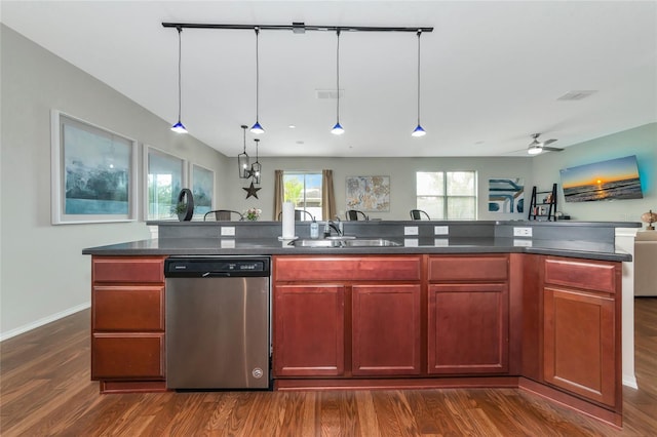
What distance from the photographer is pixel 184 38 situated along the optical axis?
2521 mm

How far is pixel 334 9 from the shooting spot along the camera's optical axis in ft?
7.22

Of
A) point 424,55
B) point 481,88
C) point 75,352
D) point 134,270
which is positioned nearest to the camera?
point 134,270

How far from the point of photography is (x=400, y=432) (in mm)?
1462

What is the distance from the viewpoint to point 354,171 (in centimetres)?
775

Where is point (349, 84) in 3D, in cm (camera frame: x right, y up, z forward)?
(25, 162, 341)

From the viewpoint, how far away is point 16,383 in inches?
73.4

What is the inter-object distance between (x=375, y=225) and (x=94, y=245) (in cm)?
337

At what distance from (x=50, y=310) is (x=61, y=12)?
2.76 metres

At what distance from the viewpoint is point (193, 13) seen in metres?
2.23

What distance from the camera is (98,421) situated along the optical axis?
5.08 feet

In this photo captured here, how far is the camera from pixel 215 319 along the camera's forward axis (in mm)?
1741

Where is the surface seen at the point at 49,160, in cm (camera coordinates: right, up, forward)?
(-282, 59, 286)

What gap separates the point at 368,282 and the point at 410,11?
6.92 feet

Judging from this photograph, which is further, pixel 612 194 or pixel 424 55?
pixel 612 194

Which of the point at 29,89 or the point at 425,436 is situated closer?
the point at 425,436

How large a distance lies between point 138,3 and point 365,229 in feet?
8.15

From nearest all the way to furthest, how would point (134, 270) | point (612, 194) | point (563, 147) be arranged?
1. point (134, 270)
2. point (612, 194)
3. point (563, 147)

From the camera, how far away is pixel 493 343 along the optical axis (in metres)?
1.79

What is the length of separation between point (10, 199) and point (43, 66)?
1362mm

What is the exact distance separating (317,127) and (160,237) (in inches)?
135

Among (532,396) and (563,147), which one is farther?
(563,147)

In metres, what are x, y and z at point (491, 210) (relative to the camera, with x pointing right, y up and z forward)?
(4.49, 0.21, 7.79)
